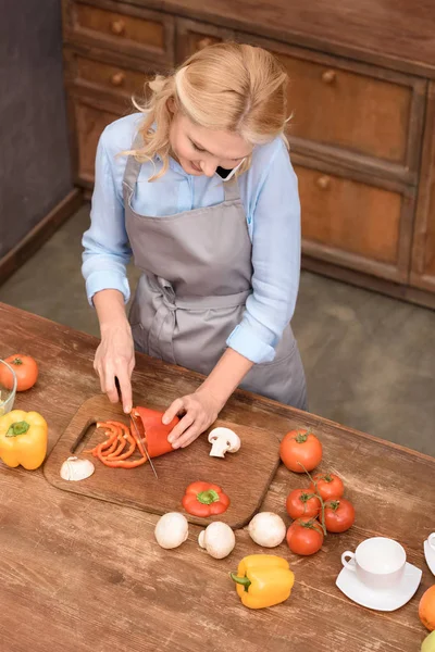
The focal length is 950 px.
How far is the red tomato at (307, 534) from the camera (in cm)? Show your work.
Edge pixels: (304, 517), (304, 556)
Real size ≈ 7.4 cm
Size in pixels = 556 - 517 = 39 px
Distance = focal length × real size / size in pixels = 950 × 7.4 / 39 = 180.3 cm
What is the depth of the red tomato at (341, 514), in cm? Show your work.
Edge pixels: (339, 498), (339, 533)
Real size ≈ 6.8 cm
Size in pixels = 533 - 498 = 35 px
Distance = focal length × real size / size in pixels = 950 × 6.8 / 35 = 184.6 cm
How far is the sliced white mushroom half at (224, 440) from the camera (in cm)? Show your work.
Edge pixels: (208, 441), (240, 441)
Real size ≈ 6.8 cm
Size in pixels = 240 - 208 = 32 px
Distance = focal length × real size / size in pixels = 950 × 6.8 / 32 = 201.9 cm
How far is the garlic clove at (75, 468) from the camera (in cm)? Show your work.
Edge pixels: (60, 468), (94, 468)
Real size ≈ 7.1 cm
Size in pixels = 94 - 60 = 34 px
Distance = focal length × real size / size in pixels = 950 × 7.1 / 34 = 198.4 cm
